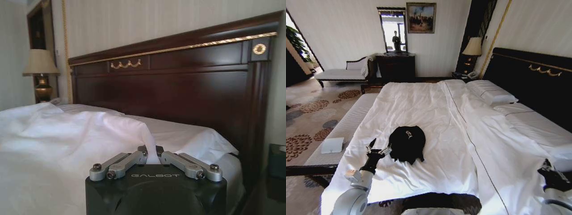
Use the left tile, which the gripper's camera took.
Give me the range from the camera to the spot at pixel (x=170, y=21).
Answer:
It's roughly 43.2 in from the lens.
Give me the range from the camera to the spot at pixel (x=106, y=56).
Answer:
It's roughly 59.2 in from the lens.
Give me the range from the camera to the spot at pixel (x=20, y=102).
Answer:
It's roughly 124.2 in from the lens.
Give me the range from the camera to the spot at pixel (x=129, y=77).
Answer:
It's roughly 53.5 in from the lens.
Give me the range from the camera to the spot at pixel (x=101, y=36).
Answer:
It's roughly 63.6 in from the lens.
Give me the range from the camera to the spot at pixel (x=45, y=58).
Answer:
It's roughly 85.1 in from the lens.
